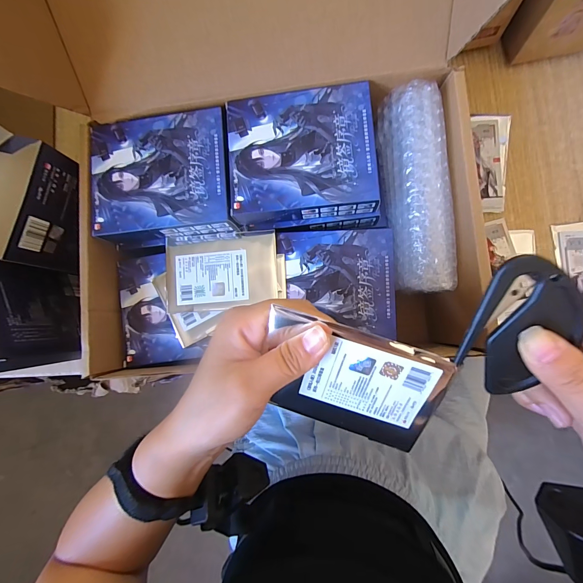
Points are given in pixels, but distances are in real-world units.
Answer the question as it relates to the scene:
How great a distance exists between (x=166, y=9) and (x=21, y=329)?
27.7 centimetres

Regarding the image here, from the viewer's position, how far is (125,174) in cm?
26.7

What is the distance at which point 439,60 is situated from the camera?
0.802 feet

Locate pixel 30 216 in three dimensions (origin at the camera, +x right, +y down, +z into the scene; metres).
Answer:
(-0.213, -0.062, 0.252)

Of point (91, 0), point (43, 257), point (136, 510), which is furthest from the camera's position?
point (43, 257)

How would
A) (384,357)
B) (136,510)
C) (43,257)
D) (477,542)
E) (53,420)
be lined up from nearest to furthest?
(384,357) < (136,510) < (43,257) < (477,542) < (53,420)

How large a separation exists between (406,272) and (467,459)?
13.45 inches

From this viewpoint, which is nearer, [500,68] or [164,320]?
[164,320]

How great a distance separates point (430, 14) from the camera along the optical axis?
0.23 meters

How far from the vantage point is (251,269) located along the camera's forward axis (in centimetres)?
27.7

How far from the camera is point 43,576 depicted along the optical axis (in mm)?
231

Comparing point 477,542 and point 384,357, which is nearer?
point 384,357

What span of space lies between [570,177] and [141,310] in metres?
0.45

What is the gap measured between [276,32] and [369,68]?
0.256 feet

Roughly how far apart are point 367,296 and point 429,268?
0.05m

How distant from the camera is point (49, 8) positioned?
9.18 inches

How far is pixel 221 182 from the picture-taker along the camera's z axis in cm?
25.9

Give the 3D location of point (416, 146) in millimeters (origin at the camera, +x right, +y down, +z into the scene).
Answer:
(98, -114, 244)

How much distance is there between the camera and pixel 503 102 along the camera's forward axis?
0.34 meters

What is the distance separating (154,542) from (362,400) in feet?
0.74

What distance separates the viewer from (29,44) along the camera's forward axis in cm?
22.0

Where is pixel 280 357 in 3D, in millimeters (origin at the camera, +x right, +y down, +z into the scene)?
(-6, 33, 158)

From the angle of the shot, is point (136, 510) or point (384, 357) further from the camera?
point (136, 510)
